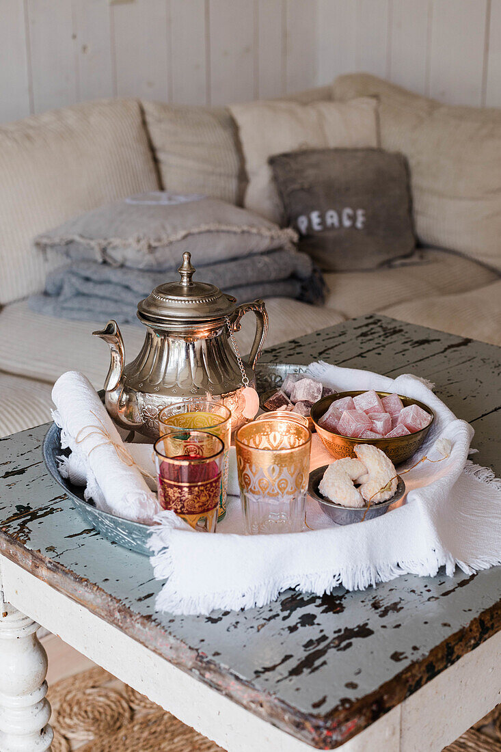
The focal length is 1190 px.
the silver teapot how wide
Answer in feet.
0.8 ft
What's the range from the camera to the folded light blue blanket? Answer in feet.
7.2 ft
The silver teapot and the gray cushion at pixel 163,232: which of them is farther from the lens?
the gray cushion
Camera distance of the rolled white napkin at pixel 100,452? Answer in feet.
4.7 ft
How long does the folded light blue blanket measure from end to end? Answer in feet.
1.8 ft
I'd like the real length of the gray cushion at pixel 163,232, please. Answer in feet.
1.6 ft
